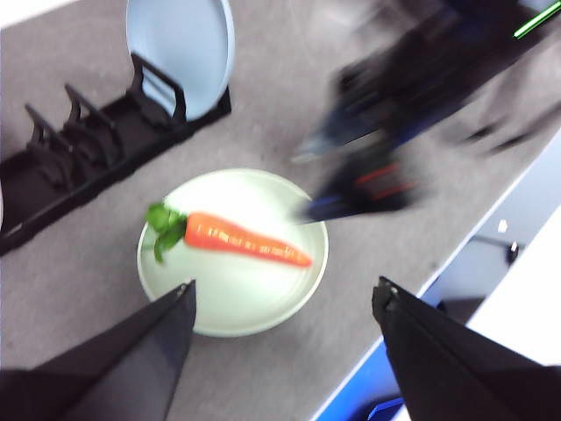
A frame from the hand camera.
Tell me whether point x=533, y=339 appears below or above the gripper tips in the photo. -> below
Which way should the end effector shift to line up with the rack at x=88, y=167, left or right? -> left
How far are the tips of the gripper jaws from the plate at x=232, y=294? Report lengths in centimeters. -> 29.4
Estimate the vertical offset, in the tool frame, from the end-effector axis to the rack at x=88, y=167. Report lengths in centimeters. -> down 4.9
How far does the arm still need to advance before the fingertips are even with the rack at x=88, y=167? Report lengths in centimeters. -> 35.6
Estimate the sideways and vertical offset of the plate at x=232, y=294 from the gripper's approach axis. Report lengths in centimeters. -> left 5.6 and down 15.5
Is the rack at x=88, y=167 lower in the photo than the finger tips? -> no
